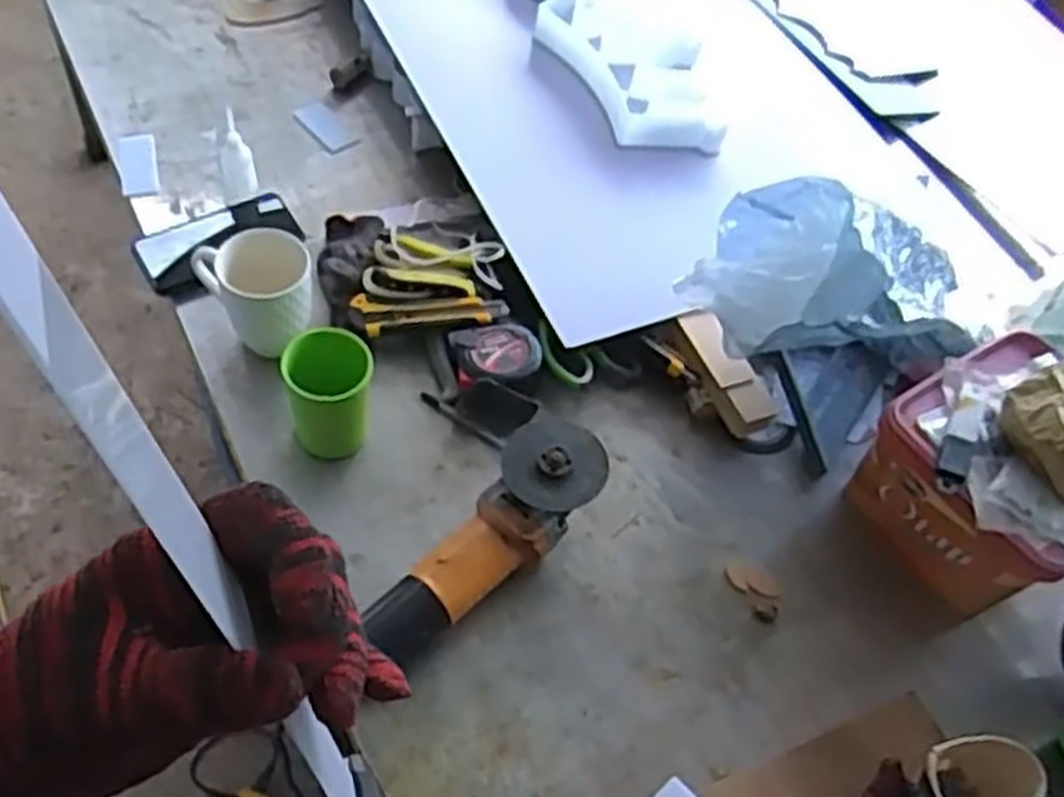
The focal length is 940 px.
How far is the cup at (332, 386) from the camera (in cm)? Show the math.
Edges: (328, 327), (328, 462)
Actual size ≈ 12.2 cm
Apparent size = 462 − 327 = 135 px
Depth = focal length × actual size / apparent size = 940 × 12.2 / 135 = 84.9 cm
